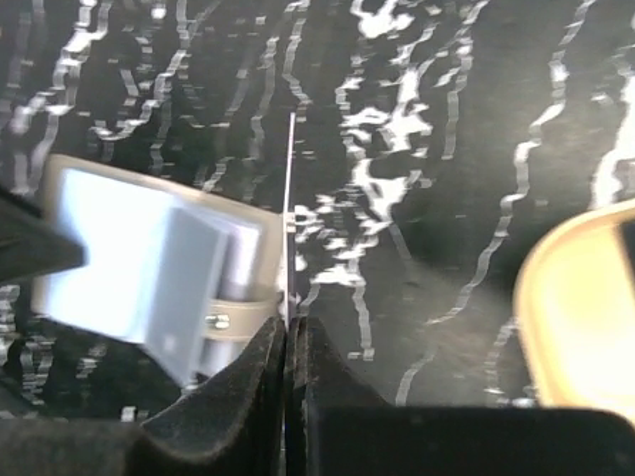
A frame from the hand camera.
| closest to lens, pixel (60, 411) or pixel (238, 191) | Pixel (238, 191). |
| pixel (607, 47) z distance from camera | 24 centimetres. |
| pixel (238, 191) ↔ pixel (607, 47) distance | 19 centimetres. |
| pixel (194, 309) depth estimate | 31 centimetres. |
